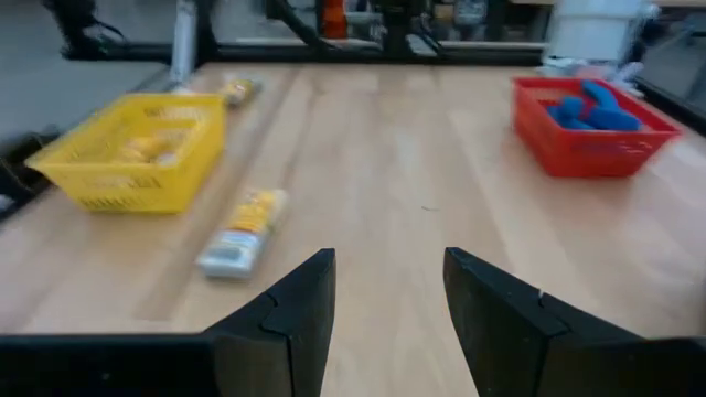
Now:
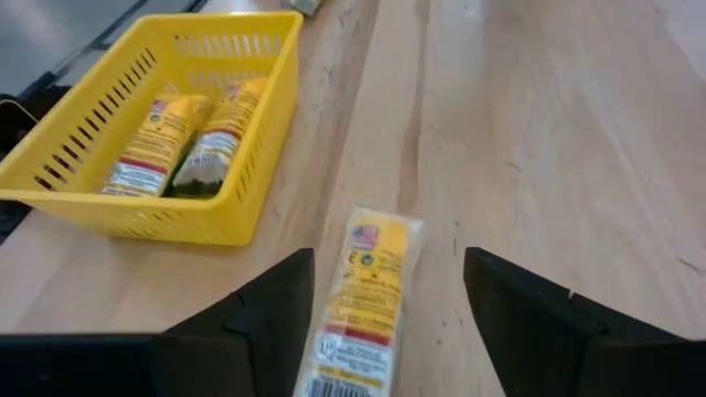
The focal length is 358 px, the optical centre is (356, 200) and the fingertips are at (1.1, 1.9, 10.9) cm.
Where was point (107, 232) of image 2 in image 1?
[90, 204]
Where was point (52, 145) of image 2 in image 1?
[76, 146]
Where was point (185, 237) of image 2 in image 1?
[142, 205]
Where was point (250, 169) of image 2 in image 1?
[189, 165]
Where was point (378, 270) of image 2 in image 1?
[256, 206]
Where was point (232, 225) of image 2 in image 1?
[174, 192]
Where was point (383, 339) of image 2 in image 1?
[252, 231]
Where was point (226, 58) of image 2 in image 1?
[176, 120]
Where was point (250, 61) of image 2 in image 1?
[191, 122]
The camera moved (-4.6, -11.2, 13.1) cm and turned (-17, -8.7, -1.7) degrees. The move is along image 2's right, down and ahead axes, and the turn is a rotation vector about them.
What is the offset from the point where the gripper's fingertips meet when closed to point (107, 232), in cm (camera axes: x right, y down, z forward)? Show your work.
Same point in image 1: (90, 204)
Lens distortion: small
Without the rotation = (90, 204) rotated by (17, 8.7, 1.7) degrees = (159, 93)
Disparity in y = 93 - 232 = -139 px
Pixels from centre = 93 - 200 = -107 px
Depth = (focal length * move down - pixels from centre * move ahead) / disparity = (358 * (-11.2) - (-107) * 13.1) / (-139) = (-4009.6 - (-1401.7)) / (-139) = -2607.9 / (-139) = 18.8 cm
Right of the camera = (x - centre x) * depth / focal length = (107 - 356) * 18.8 / 358 = -13.1 cm
Down from the camera = (y - centre y) * depth / focal length = (232 - 200) * 18.8 / 358 = 1.7 cm
Offset = (right, down, depth) - fingertips = (-13.1, 1.7, 18.8) - (1.1, 1.9, 10.9) = (-14.2, -0.2, 7.9) cm
Is that point where the fingertips would close? no
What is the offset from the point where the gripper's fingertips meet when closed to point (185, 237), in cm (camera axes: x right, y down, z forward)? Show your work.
Same point in image 1: (142, 205)
Lens distortion: small
Without the rotation = (142, 205) rotated by (17, 8.7, 1.7) degrees = (205, 94)
Disparity in y = 94 - 237 = -143 px
Pixels from centre = 94 - 200 = -106 px
Depth = (focal length * move down - pixels from centre * move ahead) / disparity = (358 * (-11.2) - (-106) * 13.1) / (-143) = (-4009.6 - (-1388.6)) / (-143) = -2621 / (-143) = 18.3 cm
Right of the camera = (x - centre x) * depth / focal length = (185 - 356) * 18.3 / 358 = -8.7 cm
Down from the camera = (y - centre y) * depth / focal length = (237 - 200) * 18.3 / 358 = 1.9 cm
Offset = (right, down, depth) - fingertips = (-8.7, 1.9, 18.3) - (1.1, 1.9, 10.9) = (-9.8, 0.0, 7.4) cm
Is that point where the fingertips would close? no
